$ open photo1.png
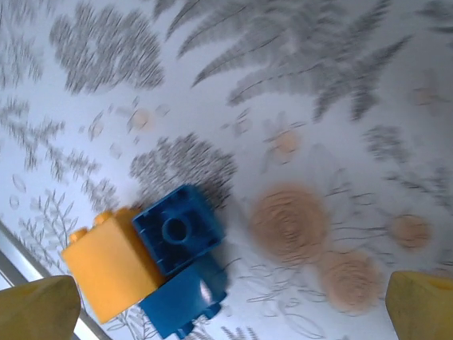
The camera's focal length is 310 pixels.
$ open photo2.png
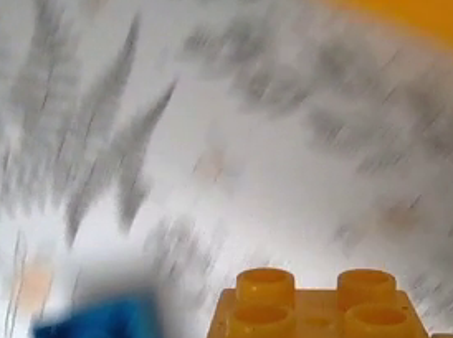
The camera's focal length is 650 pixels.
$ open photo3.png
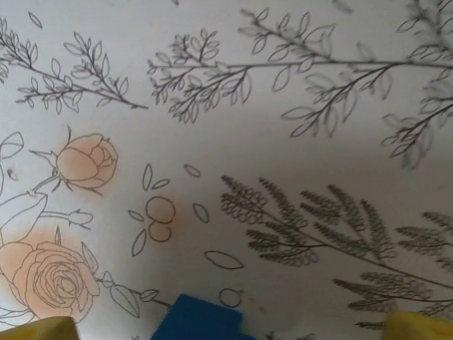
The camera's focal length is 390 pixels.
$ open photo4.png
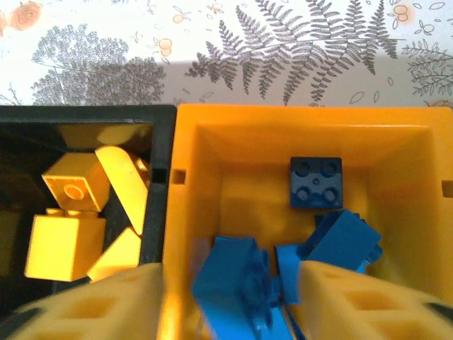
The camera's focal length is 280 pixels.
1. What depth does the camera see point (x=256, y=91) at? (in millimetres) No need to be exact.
209
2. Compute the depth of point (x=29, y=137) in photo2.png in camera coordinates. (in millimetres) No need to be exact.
228
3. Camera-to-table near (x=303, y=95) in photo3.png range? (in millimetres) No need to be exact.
104
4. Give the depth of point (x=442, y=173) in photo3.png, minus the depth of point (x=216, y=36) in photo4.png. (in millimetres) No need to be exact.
-121
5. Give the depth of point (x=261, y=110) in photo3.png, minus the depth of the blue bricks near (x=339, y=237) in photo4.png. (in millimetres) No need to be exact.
-37
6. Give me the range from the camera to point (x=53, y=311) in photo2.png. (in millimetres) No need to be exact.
220
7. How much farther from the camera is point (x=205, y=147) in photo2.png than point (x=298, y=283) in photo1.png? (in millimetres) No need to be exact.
60
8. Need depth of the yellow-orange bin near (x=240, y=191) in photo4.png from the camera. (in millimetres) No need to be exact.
194
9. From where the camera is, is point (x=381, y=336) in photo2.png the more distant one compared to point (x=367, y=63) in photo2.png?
No.
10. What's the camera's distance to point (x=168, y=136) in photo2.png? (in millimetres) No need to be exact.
220
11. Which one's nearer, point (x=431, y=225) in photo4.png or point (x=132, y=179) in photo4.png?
point (x=431, y=225) in photo4.png
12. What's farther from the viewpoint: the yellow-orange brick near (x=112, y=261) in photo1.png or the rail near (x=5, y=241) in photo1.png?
rail
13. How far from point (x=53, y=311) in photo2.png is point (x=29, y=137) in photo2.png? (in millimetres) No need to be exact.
58
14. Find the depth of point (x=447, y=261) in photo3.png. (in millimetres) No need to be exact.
102
